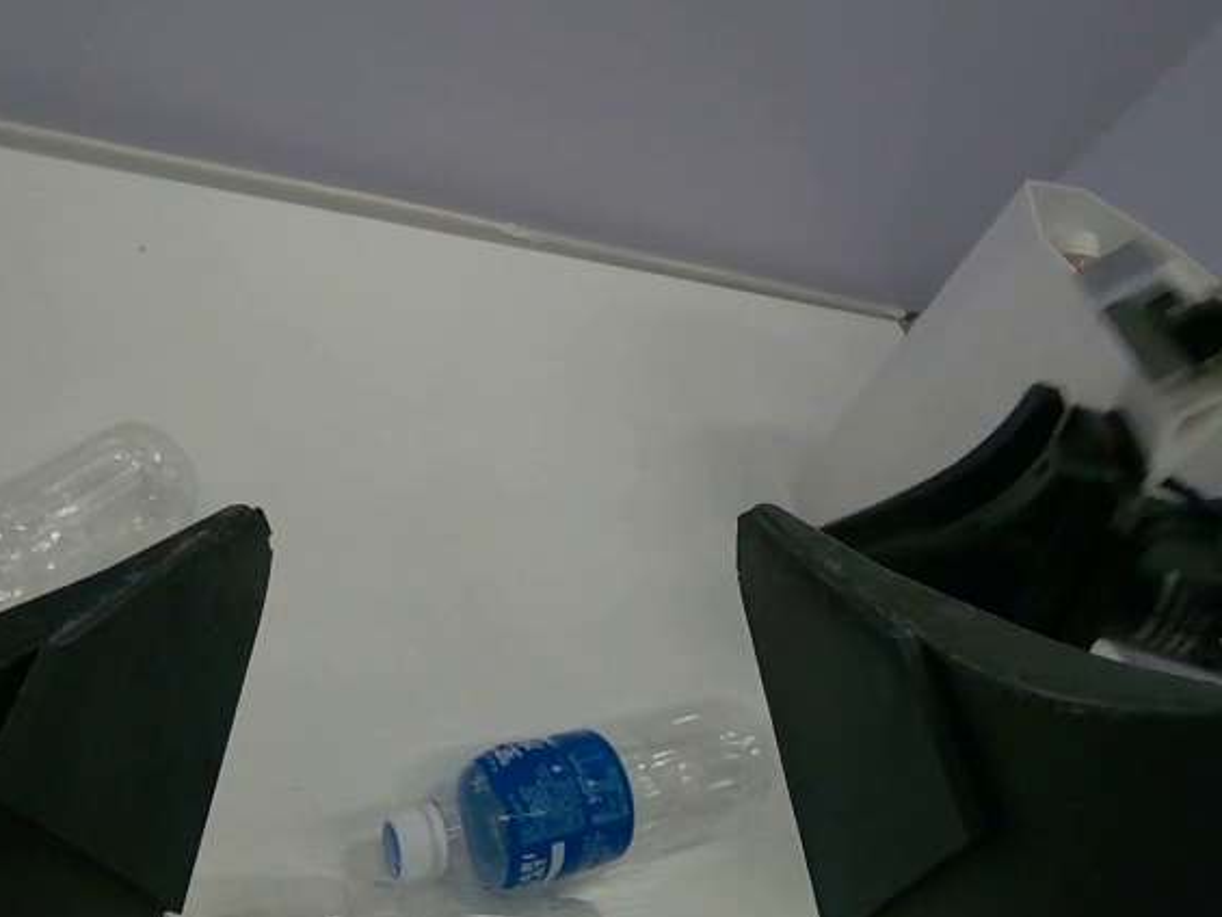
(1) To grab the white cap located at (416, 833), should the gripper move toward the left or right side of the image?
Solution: Left
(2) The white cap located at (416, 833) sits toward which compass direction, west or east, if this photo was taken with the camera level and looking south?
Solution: East
